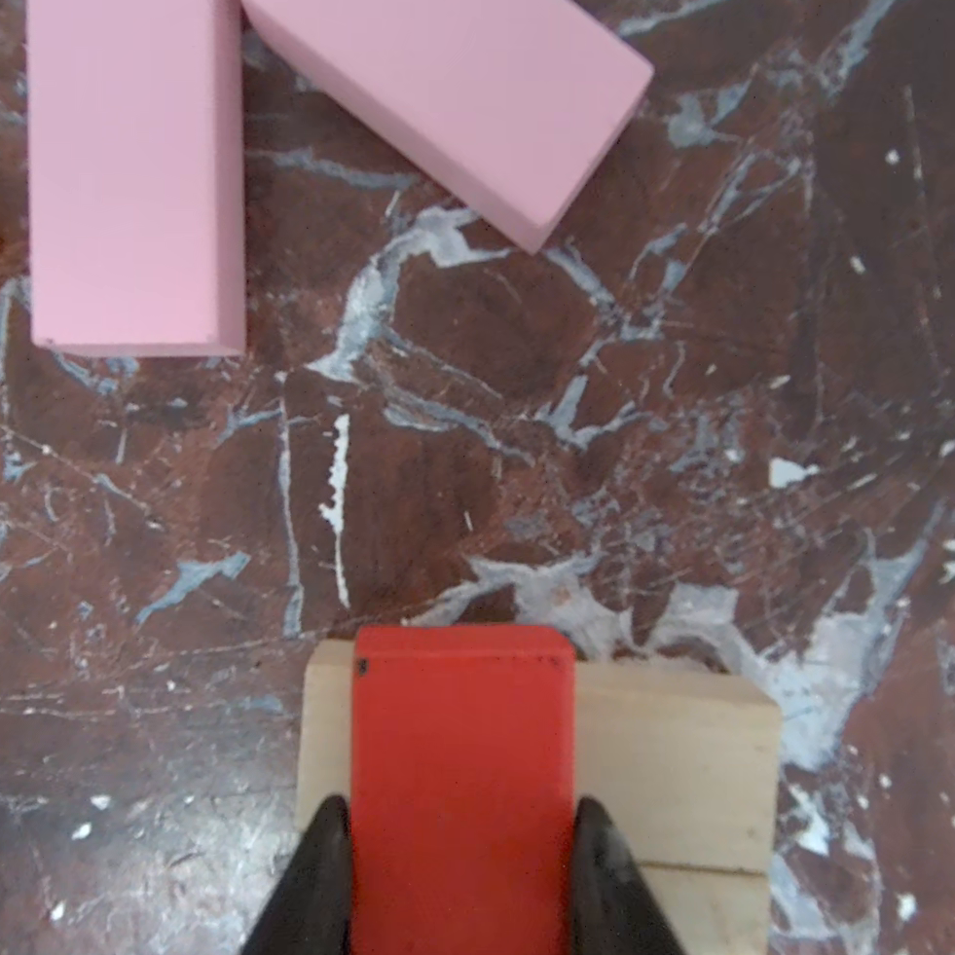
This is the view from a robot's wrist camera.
Q1. To slide the pink block at [136, 141] toward the red block at [459, 722], which way do I push it, left or right, from the camera's view?
A1. Right.

Q2. Which piece, left or right, would the red block at [459, 722] land in if the picture were sliced top to bottom at a point between the pink block at [136, 141] and the red block at [459, 722]?
A2. Right.

Q3. Sorting by position in the frame with the lowest in the image listed first, which of the red block at [459, 722] or the pink block at [136, 141] comes first?
A3. The red block.

Q4. If the picture loses rows of pixels from its bottom, does the red block at [459, 722] outlast the pink block at [136, 141]?
A4. No.

